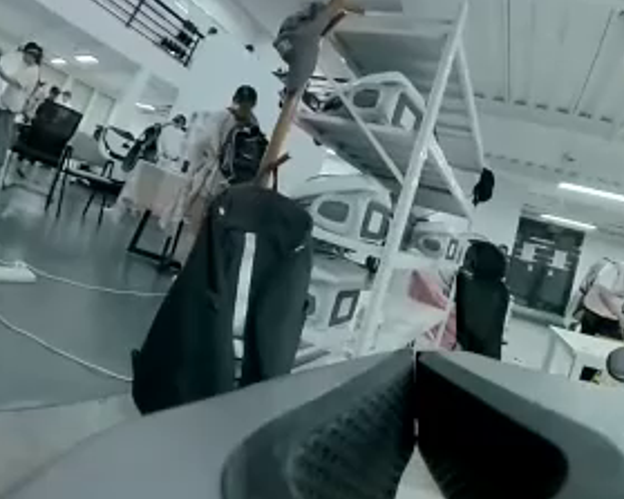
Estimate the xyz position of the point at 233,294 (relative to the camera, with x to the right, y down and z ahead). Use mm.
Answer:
(-163, 94, 730)

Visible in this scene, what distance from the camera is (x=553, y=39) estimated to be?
176.4 centimetres

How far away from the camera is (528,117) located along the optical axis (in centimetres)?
286.3

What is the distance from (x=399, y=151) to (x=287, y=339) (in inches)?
35.56

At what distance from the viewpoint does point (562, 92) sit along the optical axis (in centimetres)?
235.5

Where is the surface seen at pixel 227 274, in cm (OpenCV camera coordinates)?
(-16.8, 5.0, 69.5)

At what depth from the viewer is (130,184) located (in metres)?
2.647

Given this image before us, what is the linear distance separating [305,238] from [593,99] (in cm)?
322.6

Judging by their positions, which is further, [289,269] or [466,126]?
[466,126]

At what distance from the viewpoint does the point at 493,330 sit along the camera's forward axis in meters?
1.275

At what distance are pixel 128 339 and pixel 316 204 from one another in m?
1.117

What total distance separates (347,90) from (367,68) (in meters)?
0.486

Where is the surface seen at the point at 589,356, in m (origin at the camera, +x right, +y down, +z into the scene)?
(1.377, 0.635, 1.366)

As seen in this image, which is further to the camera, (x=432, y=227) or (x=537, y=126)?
(x=537, y=126)

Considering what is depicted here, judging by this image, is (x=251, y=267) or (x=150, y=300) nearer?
(x=251, y=267)

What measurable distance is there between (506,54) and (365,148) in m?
1.955

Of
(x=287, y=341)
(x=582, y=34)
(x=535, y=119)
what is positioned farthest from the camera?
(x=535, y=119)

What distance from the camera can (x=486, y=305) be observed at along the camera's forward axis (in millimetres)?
1334

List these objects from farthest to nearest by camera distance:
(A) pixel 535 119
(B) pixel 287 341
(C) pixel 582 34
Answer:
1. (A) pixel 535 119
2. (C) pixel 582 34
3. (B) pixel 287 341

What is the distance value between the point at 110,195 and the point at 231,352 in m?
3.447

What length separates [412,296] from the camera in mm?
2965

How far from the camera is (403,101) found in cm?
112.7

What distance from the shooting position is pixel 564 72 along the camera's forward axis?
81.36 inches
